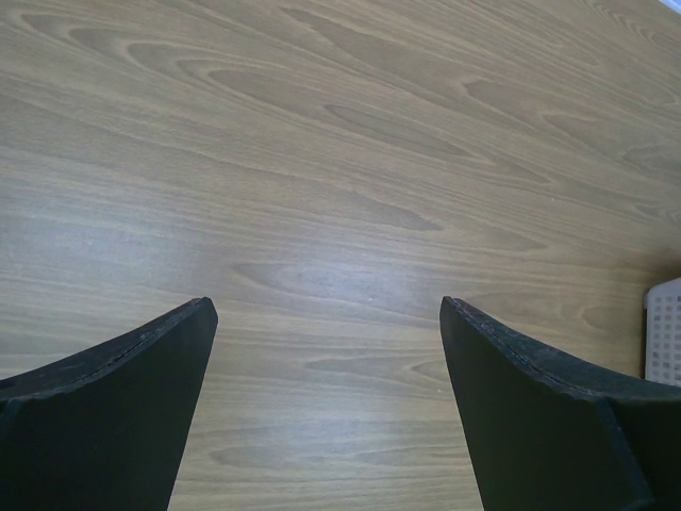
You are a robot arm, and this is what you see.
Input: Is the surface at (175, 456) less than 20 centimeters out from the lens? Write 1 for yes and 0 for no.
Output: 1
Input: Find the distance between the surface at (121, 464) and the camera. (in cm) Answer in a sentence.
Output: Along the camera's viewing axis, the surface at (121, 464) is 9.0 centimeters out.
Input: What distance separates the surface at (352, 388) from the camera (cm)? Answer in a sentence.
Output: The surface at (352, 388) has a depth from the camera of 34.1 centimeters.
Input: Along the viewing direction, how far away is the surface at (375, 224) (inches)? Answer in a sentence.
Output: The surface at (375, 224) lies at roughly 14.3 inches from the camera.
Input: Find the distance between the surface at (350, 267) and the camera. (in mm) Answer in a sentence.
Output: In this image, the depth of the surface at (350, 267) is roughly 349 millimeters.
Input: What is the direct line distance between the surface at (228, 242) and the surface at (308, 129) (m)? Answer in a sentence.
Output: The distance of the surface at (228, 242) from the surface at (308, 129) is about 0.116 meters.
